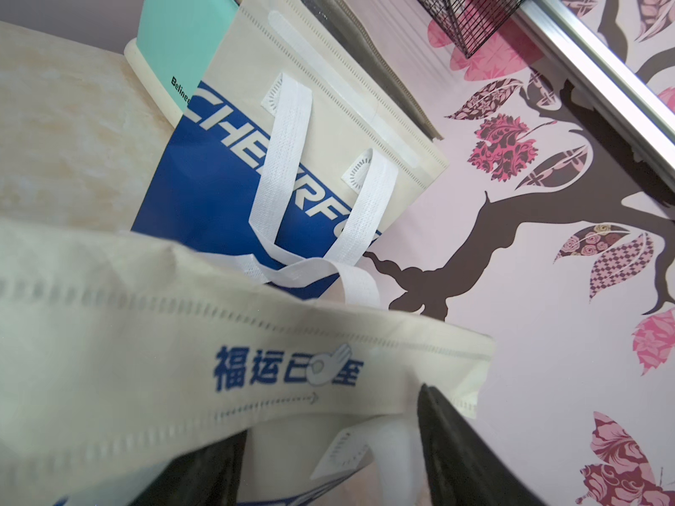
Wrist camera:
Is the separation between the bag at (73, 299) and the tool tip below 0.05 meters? Nope.
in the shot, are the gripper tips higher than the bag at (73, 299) Nope.
